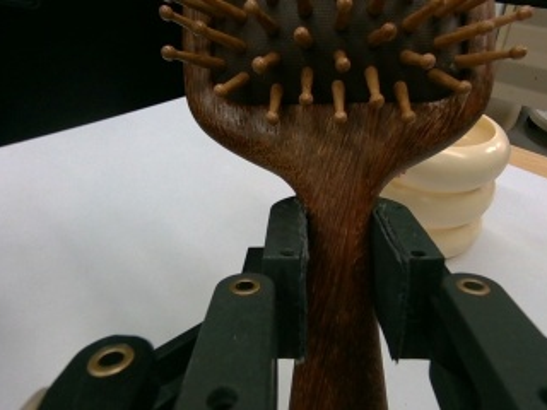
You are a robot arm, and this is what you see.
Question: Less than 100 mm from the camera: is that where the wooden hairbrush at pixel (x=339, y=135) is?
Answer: yep

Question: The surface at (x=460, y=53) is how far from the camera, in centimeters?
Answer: 8.1 cm

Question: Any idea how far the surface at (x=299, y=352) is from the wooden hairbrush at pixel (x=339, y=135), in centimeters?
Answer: 4.8 cm

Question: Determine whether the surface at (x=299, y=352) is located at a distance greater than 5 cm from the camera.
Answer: yep

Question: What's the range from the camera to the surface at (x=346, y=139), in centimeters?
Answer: 8.5 cm

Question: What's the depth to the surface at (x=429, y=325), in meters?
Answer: 0.070 m

